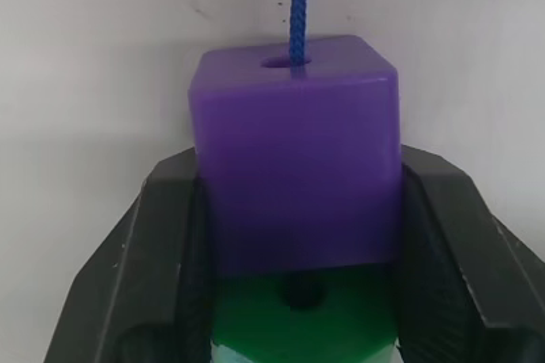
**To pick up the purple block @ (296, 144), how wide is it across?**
2.7 centimeters

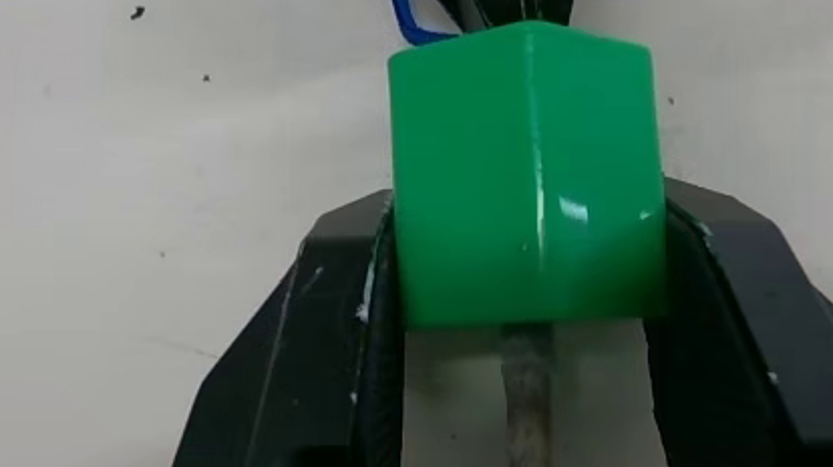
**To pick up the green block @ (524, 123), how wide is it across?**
2.7 centimeters

